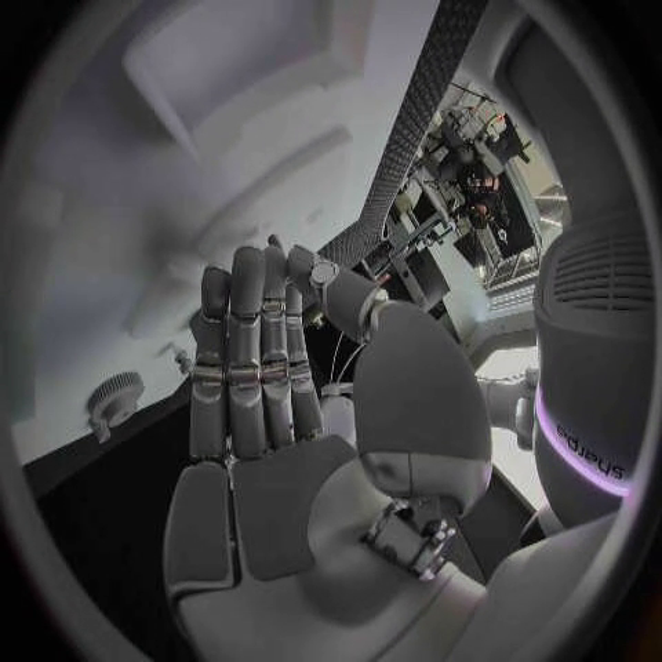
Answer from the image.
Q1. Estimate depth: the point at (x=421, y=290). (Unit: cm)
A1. 110.6 cm.

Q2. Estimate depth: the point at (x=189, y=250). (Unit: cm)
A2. 8.6 cm.

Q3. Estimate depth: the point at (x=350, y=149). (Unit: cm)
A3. 11.0 cm.

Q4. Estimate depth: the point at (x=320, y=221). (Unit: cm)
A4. 17.8 cm.

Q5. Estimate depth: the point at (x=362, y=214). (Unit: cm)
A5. 25.4 cm.

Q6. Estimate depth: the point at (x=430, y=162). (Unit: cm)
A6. 157.5 cm.

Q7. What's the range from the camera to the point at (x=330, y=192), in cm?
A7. 14.3 cm.

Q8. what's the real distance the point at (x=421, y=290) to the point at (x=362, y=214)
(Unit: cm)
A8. 102.5 cm.

